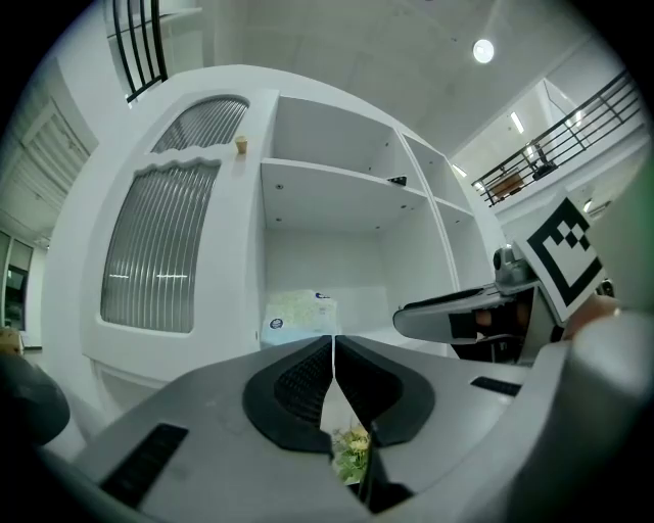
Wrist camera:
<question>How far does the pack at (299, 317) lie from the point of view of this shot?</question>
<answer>Around 24.6 centimetres.</answer>
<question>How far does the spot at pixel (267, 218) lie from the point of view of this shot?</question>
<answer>Around 37.4 centimetres.</answer>
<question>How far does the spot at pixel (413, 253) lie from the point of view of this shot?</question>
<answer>Around 39.3 centimetres.</answer>
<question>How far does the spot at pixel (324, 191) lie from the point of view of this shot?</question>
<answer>Around 30.7 centimetres.</answer>
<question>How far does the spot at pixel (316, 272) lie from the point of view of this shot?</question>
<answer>Around 43.7 centimetres.</answer>
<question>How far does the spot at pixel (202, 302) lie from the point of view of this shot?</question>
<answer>Around 13.6 centimetres.</answer>
